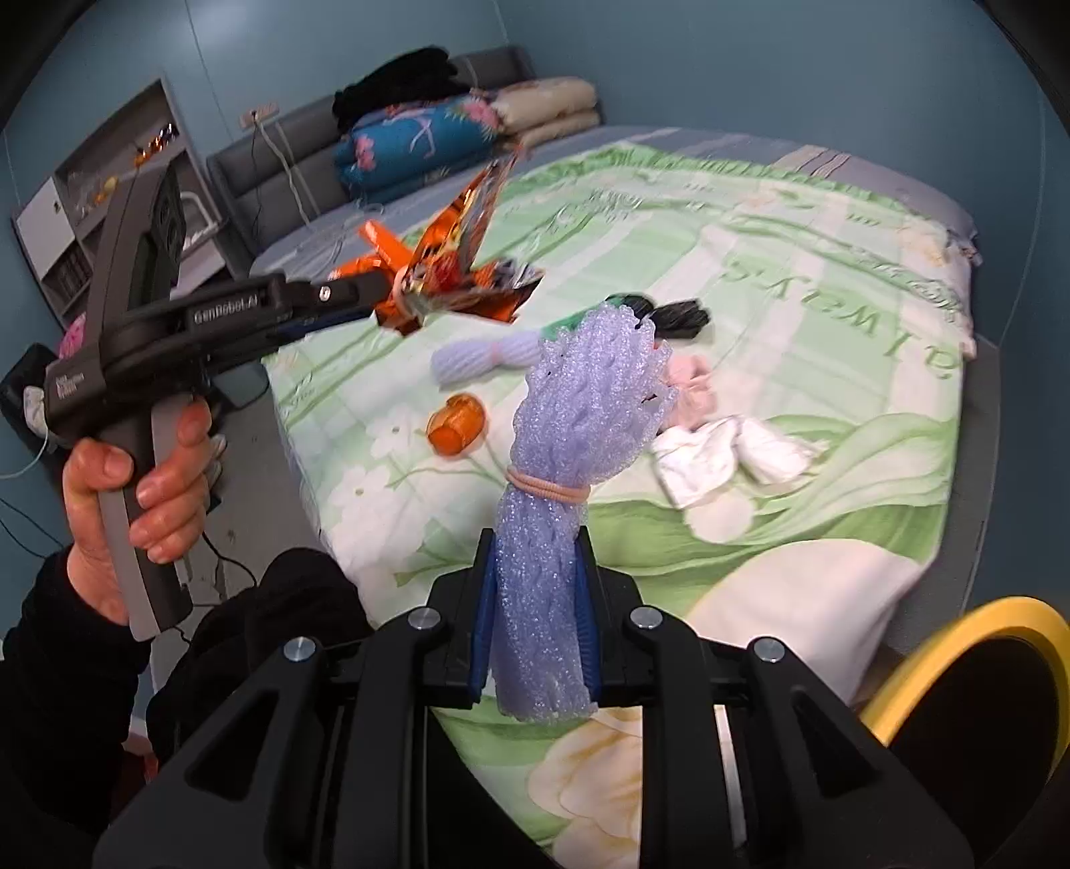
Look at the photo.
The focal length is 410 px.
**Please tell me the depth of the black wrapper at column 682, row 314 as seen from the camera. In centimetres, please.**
Roughly 40.0 centimetres

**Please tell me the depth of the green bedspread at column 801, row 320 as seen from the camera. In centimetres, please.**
Roughly 38.0 centimetres

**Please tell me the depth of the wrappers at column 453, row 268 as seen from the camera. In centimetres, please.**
Roughly 16.2 centimetres

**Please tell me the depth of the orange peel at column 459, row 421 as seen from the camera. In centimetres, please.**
Roughly 36.4 centimetres

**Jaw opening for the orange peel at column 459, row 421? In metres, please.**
Roughly 0.060 metres

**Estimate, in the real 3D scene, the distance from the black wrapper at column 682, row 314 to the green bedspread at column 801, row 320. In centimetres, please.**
Roughly 14.7 centimetres

